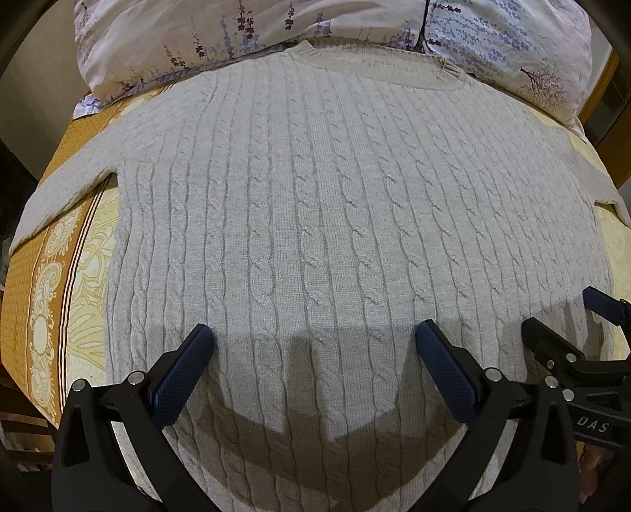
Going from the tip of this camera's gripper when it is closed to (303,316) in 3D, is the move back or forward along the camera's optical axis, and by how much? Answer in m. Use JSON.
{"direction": "back", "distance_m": 0.022}

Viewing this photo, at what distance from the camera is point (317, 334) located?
0.105m

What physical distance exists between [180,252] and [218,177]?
52 millimetres

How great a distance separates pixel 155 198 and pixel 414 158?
17.6 centimetres

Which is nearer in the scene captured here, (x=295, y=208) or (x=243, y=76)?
(x=295, y=208)

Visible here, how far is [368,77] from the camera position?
192mm

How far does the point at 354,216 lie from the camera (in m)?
0.128

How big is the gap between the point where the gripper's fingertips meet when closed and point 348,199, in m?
0.069

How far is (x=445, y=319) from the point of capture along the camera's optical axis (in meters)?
0.107

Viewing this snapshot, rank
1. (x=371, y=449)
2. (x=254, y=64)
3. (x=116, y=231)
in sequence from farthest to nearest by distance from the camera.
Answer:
(x=254, y=64) > (x=116, y=231) > (x=371, y=449)

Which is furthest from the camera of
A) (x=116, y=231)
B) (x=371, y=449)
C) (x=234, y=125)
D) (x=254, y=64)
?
(x=254, y=64)

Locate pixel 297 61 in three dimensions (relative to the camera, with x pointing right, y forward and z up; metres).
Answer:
(-0.019, 0.203, 0.214)

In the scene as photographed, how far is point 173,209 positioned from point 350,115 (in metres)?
0.144

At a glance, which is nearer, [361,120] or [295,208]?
[295,208]

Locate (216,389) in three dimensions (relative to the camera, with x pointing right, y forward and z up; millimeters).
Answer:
(-46, 95, -62)

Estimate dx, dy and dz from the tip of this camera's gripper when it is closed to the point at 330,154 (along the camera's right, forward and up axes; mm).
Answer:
(10, 15, 100)

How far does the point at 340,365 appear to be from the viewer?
10.0 cm

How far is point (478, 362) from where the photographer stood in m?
0.097

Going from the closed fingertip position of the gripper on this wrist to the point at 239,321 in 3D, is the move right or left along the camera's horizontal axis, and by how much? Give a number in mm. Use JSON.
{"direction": "left", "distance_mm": 35}

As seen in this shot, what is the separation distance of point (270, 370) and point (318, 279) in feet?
0.159

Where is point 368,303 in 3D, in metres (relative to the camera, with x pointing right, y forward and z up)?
(0.025, 0.111, -0.022)

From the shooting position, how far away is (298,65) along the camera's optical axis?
0.656 feet

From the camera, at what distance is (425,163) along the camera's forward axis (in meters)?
0.145

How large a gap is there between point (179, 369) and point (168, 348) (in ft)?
0.116

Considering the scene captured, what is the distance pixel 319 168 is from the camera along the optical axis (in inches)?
5.55

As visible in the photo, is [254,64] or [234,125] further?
[254,64]

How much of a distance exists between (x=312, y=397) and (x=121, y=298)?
121mm
